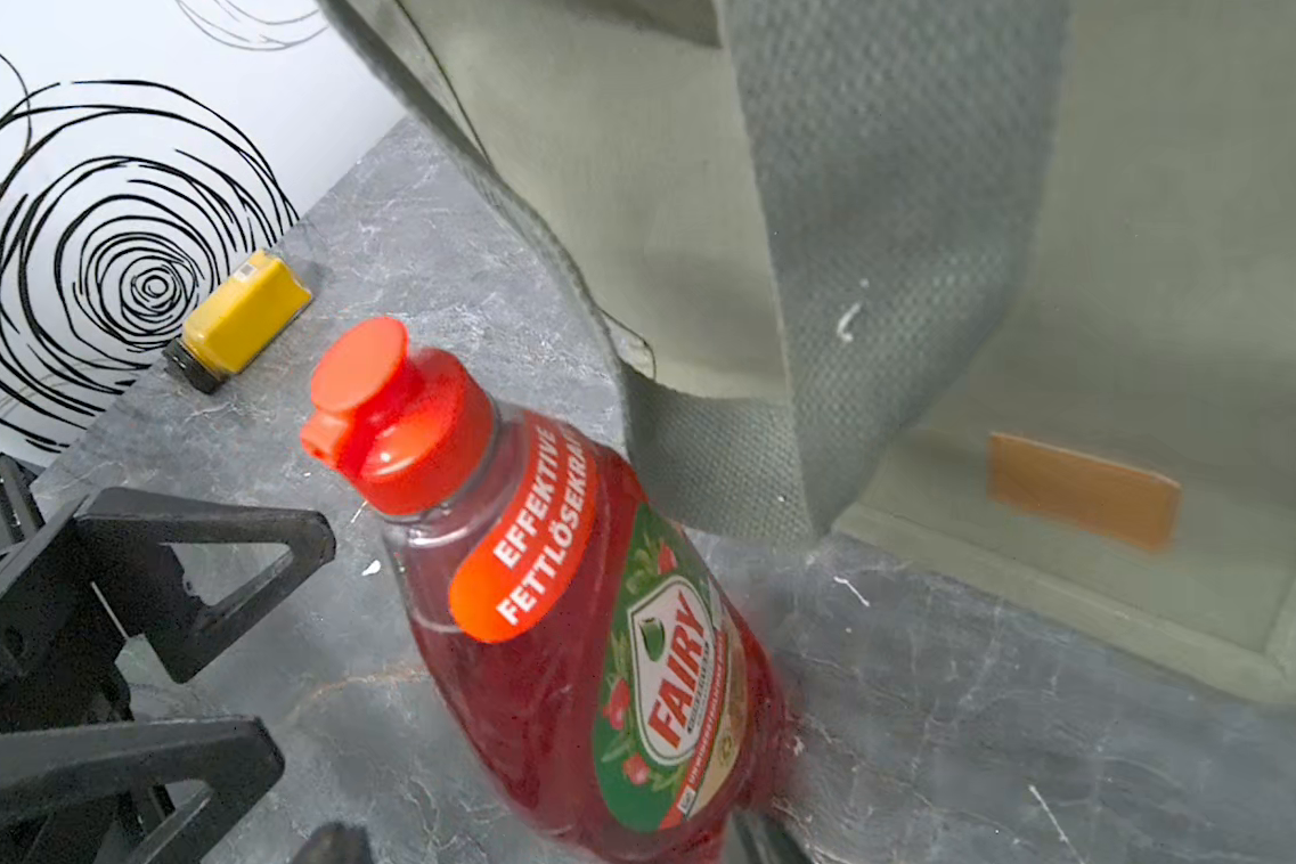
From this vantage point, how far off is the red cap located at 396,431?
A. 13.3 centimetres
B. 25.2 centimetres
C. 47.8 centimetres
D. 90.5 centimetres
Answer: A
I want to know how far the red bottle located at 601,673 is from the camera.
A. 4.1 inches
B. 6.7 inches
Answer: B
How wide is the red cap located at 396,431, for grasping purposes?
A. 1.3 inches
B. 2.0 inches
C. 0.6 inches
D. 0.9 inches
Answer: A
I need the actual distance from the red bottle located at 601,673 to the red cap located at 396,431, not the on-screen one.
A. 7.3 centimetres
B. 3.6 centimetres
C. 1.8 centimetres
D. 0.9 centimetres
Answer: A
